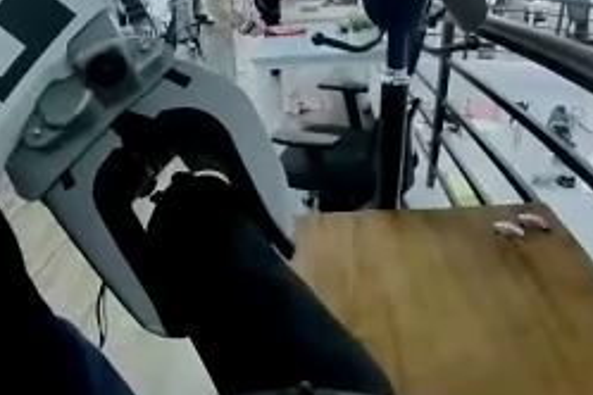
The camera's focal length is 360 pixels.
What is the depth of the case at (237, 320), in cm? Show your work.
True size: about 5.3 cm
Edges: (199, 351), (297, 275)
Apparent size = sqrt((297 - 199)^2 + (351 - 275)^2) = 124 px
Distance from the camera = focal length * true size / apparent size = 360 * 5.3 / 124 = 15.4 cm
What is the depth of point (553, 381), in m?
0.37
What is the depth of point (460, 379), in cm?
39.1
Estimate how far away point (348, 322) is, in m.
0.47
